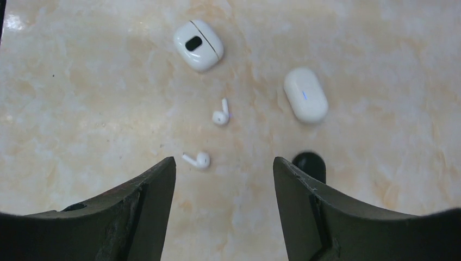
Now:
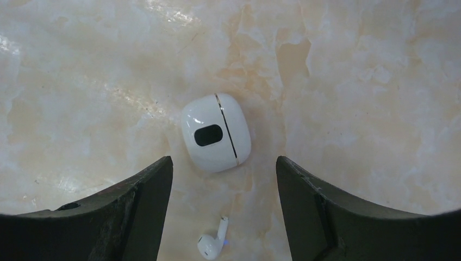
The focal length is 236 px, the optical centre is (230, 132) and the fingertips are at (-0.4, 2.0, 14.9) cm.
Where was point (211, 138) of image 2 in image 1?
[196, 44]
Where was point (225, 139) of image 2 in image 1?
[205, 42]
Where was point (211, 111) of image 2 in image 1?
[191, 30]
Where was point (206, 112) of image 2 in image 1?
[188, 31]
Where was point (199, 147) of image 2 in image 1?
[190, 52]
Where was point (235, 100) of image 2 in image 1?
[204, 22]
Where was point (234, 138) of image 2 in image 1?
[210, 41]
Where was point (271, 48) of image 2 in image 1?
out of view
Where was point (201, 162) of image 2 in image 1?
[194, 64]
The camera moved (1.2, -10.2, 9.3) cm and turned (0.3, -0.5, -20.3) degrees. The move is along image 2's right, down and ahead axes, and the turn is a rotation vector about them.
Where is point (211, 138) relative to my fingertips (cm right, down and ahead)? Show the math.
In image 1: (196, 44)
Lens distortion: small
With the camera's turn undone = (196, 44) rotated by (-0.3, 0.5, 20.3) degrees = (230, 39)
Disparity in y = 39 - 138 = -99 px
Pixels from centre = 39 - 132 = -93 px
Depth = (focal length * move down - pixels from centre * move ahead) / disparity = (236 * (-10.2) - (-93) * 9.3) / (-99) = (-2407.2 - (-864.9)) / (-99) = -1542.3 / (-99) = 15.6 cm
Right of the camera = (x - centre x) * depth / focal length = (211 - 230) * 15.6 / 236 = -1.3 cm
Down from the camera = (y - centre y) * depth / focal length = (138 - 132) * 15.6 / 236 = 0.4 cm
Offset = (right, down, depth) - fingertips = (-1.3, 0.4, 15.6) - (-0.4, 2.0, 14.9) = (-0.9, -1.6, 0.7) cm
Would the fingertips close on that exact spot? no
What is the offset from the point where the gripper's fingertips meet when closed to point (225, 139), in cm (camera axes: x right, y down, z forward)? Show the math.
In image 1: (205, 42)
Lens distortion: small
With the camera's turn undone = (205, 42) rotated by (-0.3, 0.5, 20.3) degrees = (240, 41)
Disparity in y = 41 - 139 = -98 px
Pixels from centre = 41 - 132 = -91 px
Depth = (focal length * move down - pixels from centre * move ahead) / disparity = (236 * (-10.2) - (-91) * 9.3) / (-98) = (-2407.2 - (-846.3)) / (-98) = -1560.9 / (-98) = 15.9 cm
Right of the camera = (x - centre x) * depth / focal length = (225 - 230) * 15.9 / 236 = -0.3 cm
Down from the camera = (y - centre y) * depth / focal length = (139 - 132) * 15.9 / 236 = 0.5 cm
Offset = (right, down, depth) - fingertips = (-0.3, 0.5, 15.9) - (-0.4, 2.0, 14.9) = (0.1, -1.5, 1.0) cm
Would the fingertips close on that exact spot? no
